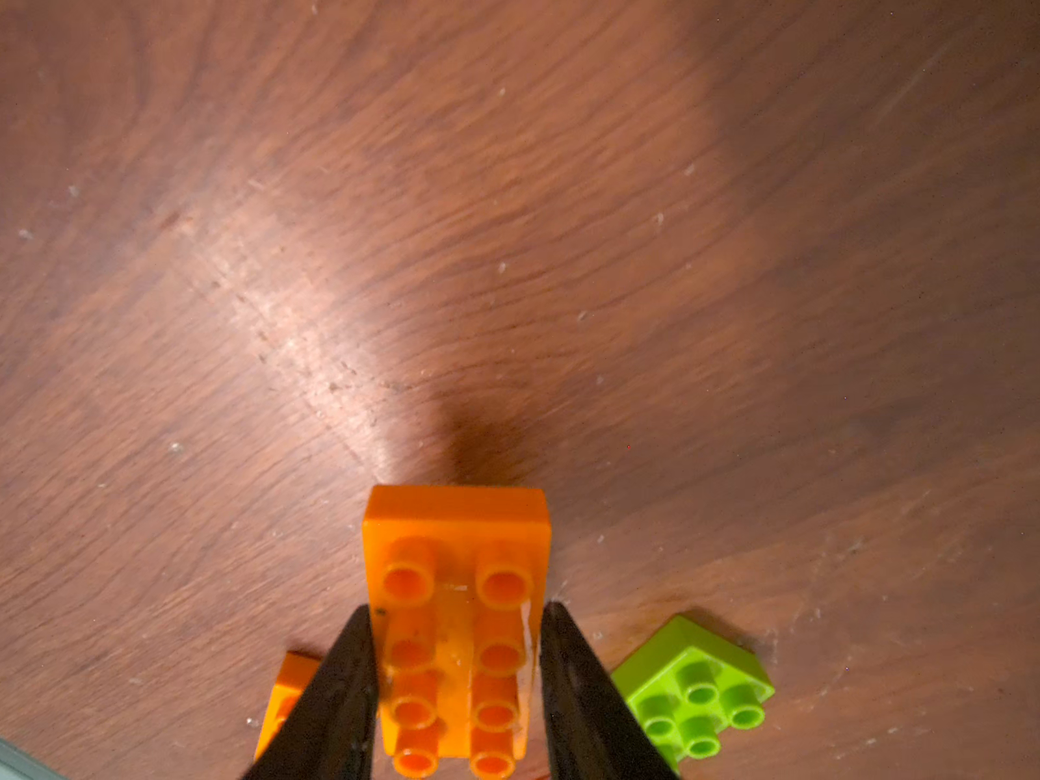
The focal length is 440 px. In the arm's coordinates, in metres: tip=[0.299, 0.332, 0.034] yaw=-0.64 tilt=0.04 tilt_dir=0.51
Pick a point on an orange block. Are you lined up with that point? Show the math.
Orange block: at (456, 545)
Going straight down, the gripper lands at: (468, 632)
Gap right in the picture ≈ -0.003 m
Gap up in the picture ≈ 0.027 m
Picture right, in the arm's axes = (cos(yaw), sin(yaw)) = (cos(-0.64), sin(-0.64)) = (0.802, -0.597)
Picture up, in the arm's axes = (-sin(yaw), cos(yaw)) = (0.597, 0.802)
Move = gap right × picture right + gap up × picture up = -0.003 × (0.802, -0.597) + 0.027 × (0.597, 0.802) = (0.014, 0.023) m
Target = tip + move = (0.299, 0.332) + (0.014, 0.023) = (0.313, 0.355) m
Distance to move = √(0.014² + 0.023²) = 0.027 m
Lined up (within 0.02 m)? 0.027 ≥ 0.02, so no
